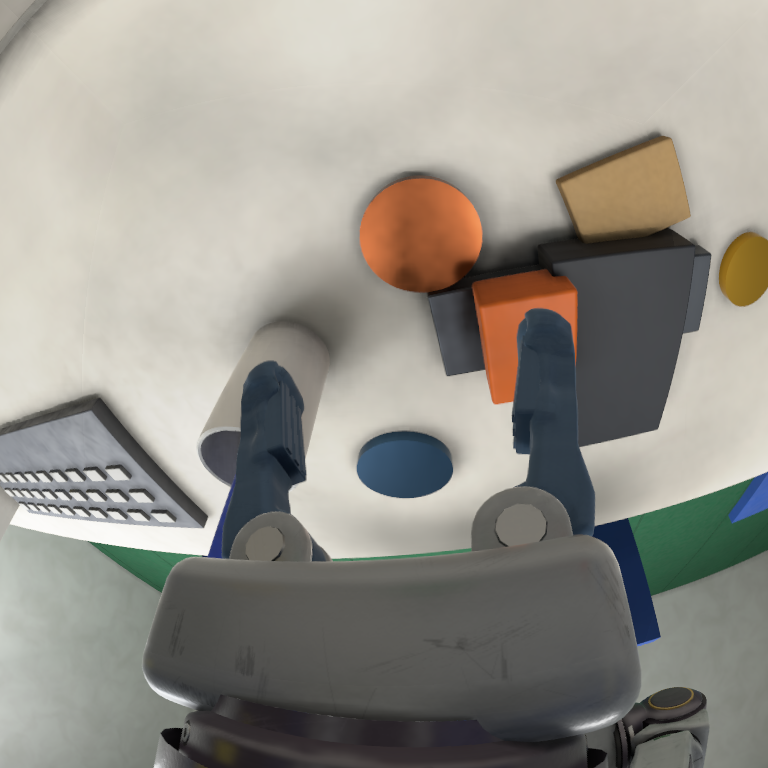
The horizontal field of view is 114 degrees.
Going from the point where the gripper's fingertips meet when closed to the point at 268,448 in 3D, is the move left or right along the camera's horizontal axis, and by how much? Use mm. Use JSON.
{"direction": "left", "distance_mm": 36}

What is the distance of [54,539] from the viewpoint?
2.721m

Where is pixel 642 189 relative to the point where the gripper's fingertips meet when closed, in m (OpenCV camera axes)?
(0.159, -0.117, 0.062)

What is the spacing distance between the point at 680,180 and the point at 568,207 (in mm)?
88

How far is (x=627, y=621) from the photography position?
3.3 cm

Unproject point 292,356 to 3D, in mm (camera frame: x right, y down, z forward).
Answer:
(-62, -19, 256)

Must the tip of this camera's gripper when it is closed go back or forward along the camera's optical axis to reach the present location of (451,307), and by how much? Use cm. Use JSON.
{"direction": "forward", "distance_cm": 12.5}

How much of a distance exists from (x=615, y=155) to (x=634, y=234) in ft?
0.179

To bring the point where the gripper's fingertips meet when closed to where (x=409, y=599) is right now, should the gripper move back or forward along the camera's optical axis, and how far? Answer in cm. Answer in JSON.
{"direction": "back", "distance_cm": 8.0}

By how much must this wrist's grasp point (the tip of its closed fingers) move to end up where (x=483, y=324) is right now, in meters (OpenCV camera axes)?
(0.052, -0.027, 0.094)

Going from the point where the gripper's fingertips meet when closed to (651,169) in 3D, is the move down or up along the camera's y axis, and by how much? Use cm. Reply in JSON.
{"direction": "up", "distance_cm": 12.8}

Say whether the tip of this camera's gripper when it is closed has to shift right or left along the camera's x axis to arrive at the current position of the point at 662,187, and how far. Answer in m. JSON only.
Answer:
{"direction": "right", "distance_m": 0.175}

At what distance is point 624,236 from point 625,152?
57 mm

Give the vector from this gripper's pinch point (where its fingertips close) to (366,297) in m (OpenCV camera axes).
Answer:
(-0.018, -0.054, 0.144)

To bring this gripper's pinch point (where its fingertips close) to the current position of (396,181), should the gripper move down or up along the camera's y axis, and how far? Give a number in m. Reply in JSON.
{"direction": "up", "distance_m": 0.113}

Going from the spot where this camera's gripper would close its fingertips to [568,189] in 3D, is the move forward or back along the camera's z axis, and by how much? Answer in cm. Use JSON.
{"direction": "forward", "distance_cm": 7.1}

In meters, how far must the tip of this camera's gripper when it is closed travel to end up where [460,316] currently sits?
0.142

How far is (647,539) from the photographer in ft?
7.447

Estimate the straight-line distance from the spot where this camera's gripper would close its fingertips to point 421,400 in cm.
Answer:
20.7

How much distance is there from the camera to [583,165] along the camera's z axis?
192 millimetres
